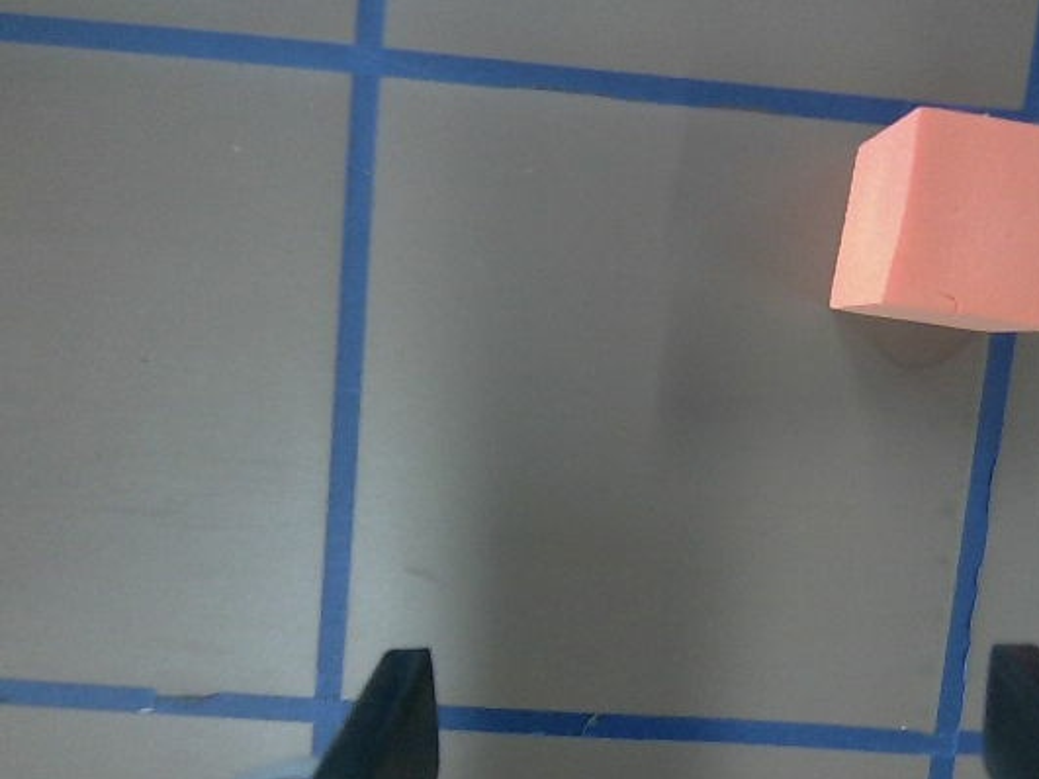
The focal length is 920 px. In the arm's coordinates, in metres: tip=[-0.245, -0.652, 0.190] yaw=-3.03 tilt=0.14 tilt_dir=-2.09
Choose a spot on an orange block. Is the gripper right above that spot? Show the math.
Orange block: at (967, 220)
Going straight down, the gripper lands at: (644, 506)
Gap right in the picture ≈ 0.098 m
Gap up in the picture ≈ 0.096 m
Picture right, in the arm's axes = (cos(yaw), sin(yaw)) = (cos(-3.03), sin(-3.03)) = (-0.994, -0.111)
Picture up, in the arm's axes = (-sin(yaw), cos(yaw)) = (0.111, -0.994)
Move = gap right · picture right + gap up · picture up = 0.098 · (-0.994, -0.111) + 0.096 · (0.111, -0.994) = (-0.087, -0.106) m
New position = tip + move = (-0.245, -0.652) + (-0.087, -0.106) = (-0.332, -0.758) m
Length of the move = √((-0.087)² + (-0.106)²) = 0.137 m
Lined up (within 0.02 m)? 0.137 ≥ 0.02, so no
